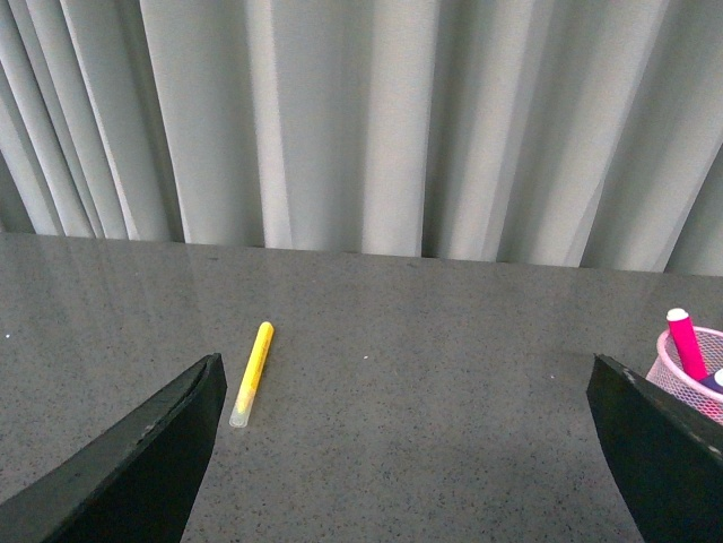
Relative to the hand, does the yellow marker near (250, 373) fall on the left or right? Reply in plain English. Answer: Going by the photo, left.
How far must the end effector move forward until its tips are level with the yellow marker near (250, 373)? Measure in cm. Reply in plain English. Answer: 25.0 centimeters more.
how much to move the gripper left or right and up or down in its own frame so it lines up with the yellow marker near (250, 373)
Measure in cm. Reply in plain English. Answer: Shift 11.5 centimeters to the left and 22.5 centimeters down.
